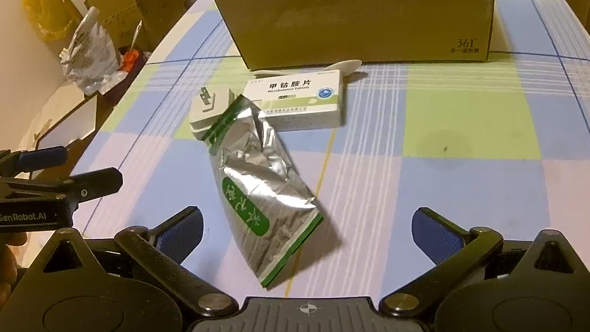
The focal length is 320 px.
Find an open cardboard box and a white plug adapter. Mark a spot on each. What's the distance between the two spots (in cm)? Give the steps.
Open cardboard box: at (360, 17), depth ≈ 35.7 cm
White plug adapter: at (208, 107), depth ≈ 38.2 cm
Offset in the image plane ≈ 21.2 cm
Depth offset = 38.2 - 35.7 = 2.5 cm
Straight-line distance = √(offset in the image plane² + depth offset²) = √(21.2² + 2.5²) = 21.3 cm
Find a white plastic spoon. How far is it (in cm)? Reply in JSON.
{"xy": [343, 66], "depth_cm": 38.8}
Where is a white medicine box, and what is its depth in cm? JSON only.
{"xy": [298, 101], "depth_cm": 36.3}
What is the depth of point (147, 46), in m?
1.209
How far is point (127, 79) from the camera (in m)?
1.034
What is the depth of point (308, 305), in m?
0.058
